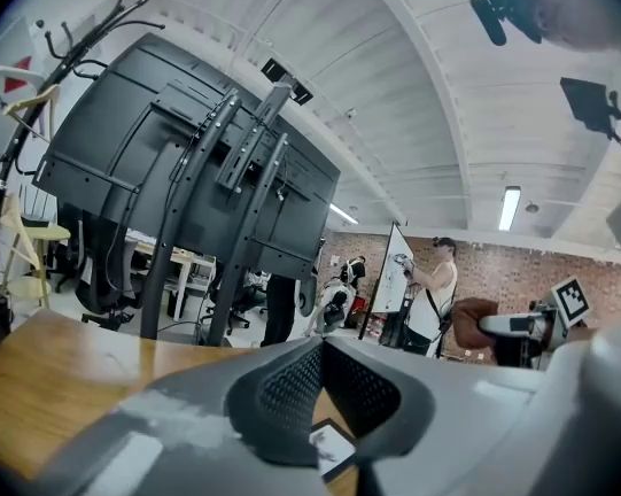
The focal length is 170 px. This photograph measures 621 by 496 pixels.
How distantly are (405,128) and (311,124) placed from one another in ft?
3.678

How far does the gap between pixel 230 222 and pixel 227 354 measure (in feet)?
1.395

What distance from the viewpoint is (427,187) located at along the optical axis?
2.458m

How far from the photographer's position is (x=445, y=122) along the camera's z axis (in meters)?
1.289

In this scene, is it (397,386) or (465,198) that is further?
(465,198)

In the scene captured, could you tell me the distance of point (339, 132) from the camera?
2079mm

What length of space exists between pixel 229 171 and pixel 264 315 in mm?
2808

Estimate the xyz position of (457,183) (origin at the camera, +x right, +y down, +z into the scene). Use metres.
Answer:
(2.179, -0.973, 2.031)

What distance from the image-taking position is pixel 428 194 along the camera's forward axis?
2.609 metres

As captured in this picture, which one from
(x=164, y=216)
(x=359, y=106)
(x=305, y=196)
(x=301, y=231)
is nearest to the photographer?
(x=164, y=216)

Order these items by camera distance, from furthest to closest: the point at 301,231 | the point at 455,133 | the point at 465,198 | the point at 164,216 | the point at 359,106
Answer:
the point at 465,198
the point at 359,106
the point at 455,133
the point at 301,231
the point at 164,216

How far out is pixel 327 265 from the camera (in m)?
4.857

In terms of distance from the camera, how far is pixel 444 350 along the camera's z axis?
2386mm

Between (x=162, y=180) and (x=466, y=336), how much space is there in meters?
0.781

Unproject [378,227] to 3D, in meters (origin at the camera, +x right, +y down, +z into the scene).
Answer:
(1.652, -0.493, 4.057)

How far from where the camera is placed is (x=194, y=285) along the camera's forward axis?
2.526 m

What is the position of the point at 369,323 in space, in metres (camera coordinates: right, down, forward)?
(1.210, 1.566, 3.334)

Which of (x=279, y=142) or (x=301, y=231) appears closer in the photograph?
(x=279, y=142)

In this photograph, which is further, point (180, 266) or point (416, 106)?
point (180, 266)

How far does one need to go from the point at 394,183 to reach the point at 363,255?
6.517 feet

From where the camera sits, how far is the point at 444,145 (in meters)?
1.566

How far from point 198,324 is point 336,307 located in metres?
2.109

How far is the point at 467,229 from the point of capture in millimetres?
2780
